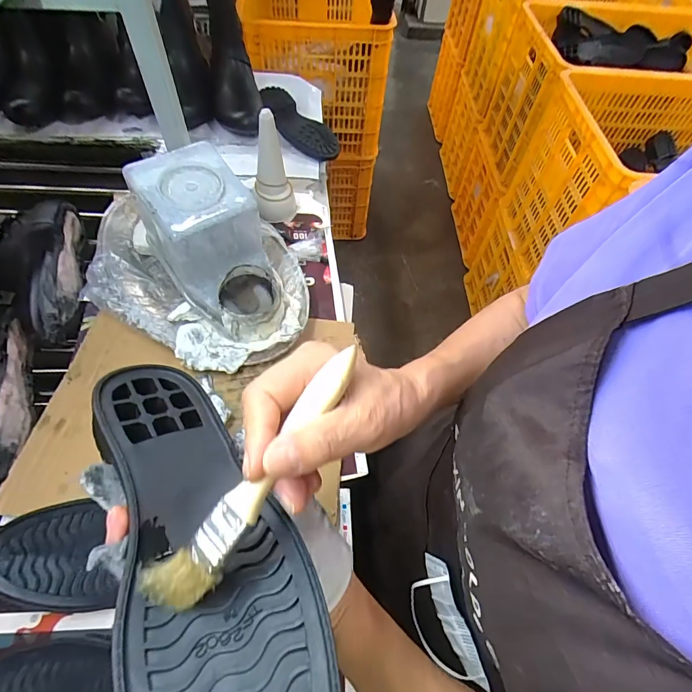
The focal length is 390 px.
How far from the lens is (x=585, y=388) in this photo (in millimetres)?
208

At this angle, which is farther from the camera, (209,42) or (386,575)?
(209,42)

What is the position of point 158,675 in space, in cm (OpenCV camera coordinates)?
(-7.5, 13.2, 15.7)

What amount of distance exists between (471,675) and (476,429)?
22.1cm

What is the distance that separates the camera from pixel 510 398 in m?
0.232

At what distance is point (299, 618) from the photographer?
176mm

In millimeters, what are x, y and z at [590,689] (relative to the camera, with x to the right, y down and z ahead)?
(101, 142, 163)

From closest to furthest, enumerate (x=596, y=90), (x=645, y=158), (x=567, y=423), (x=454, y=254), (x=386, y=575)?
(x=567, y=423) < (x=386, y=575) < (x=596, y=90) < (x=645, y=158) < (x=454, y=254)

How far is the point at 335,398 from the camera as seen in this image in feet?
0.647

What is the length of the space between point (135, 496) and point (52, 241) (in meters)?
0.447

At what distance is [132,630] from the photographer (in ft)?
0.546

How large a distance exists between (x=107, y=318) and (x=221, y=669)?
43.3 cm

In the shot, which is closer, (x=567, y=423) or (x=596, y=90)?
(x=567, y=423)

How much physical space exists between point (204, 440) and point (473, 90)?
73.21 inches

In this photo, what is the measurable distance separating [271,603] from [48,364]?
744mm

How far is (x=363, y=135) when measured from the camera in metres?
1.293

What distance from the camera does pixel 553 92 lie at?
3.304ft

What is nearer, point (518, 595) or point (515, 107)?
point (518, 595)

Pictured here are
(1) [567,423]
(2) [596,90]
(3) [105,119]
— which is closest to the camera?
(1) [567,423]

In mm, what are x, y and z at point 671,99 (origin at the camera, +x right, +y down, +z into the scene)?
(875, -663, 1057)

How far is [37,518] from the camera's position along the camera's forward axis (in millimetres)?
350

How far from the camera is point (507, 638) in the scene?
0.200 meters

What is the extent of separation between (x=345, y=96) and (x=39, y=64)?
0.768 meters
